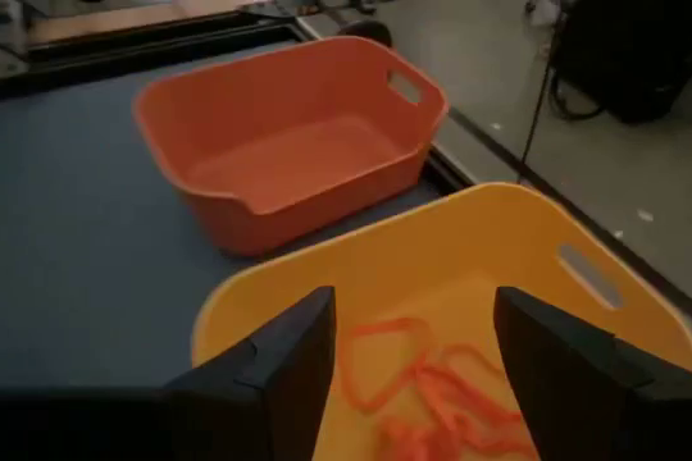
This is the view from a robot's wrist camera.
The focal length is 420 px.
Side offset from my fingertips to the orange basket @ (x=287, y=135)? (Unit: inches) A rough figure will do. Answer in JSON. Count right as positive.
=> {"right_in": -4}
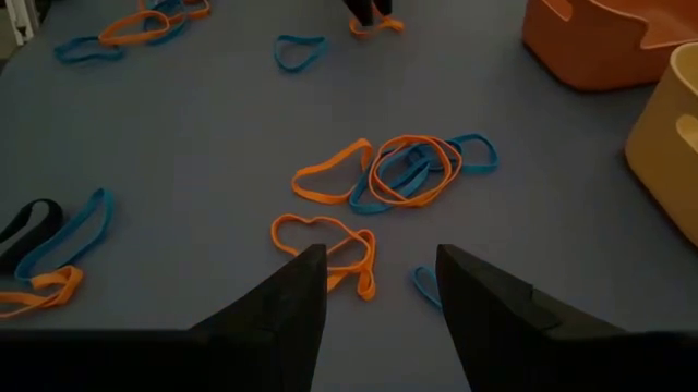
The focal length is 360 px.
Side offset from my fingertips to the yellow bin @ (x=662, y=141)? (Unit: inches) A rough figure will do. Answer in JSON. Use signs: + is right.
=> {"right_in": 8}
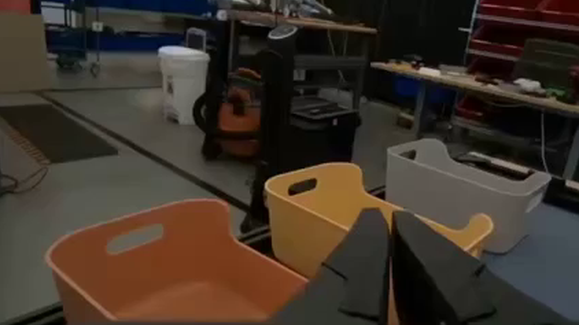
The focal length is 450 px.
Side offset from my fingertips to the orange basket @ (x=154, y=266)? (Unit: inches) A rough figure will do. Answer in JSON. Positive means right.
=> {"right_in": -7}
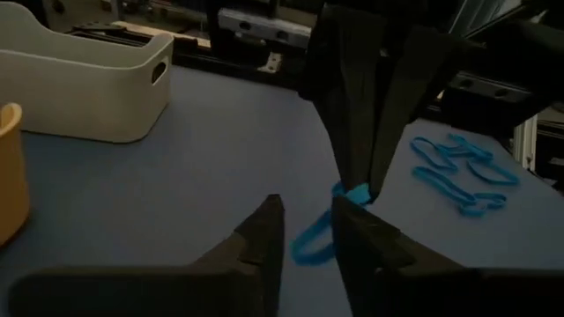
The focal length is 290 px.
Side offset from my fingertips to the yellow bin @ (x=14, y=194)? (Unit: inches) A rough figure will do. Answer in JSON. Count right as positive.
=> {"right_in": -7}
